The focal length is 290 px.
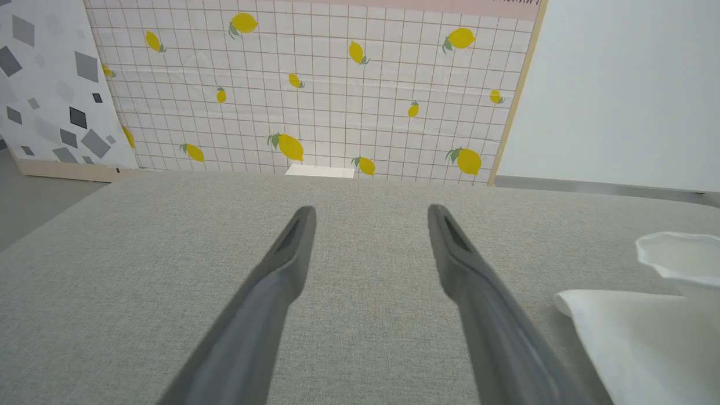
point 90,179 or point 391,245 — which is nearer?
point 391,245

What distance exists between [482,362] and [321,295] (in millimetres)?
192

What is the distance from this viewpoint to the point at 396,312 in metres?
0.24

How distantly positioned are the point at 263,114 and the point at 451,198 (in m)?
0.72

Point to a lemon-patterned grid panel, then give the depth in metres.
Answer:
(315,83), 0.847 metres

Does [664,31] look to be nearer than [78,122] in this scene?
Yes

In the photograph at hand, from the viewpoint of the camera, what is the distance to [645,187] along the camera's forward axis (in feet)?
3.72

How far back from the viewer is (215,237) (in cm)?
31.5

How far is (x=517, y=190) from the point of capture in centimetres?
45.0

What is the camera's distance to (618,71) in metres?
0.90

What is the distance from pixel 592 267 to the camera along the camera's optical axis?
11.61 inches

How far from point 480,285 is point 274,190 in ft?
1.20

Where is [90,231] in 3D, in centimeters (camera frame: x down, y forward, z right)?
(3.4, 32.3, -31.7)

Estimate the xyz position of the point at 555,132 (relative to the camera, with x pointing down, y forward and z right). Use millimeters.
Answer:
(-259, 1032, 722)

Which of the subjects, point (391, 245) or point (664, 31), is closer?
point (391, 245)

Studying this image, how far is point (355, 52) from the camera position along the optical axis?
2.614 ft

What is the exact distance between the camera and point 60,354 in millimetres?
198
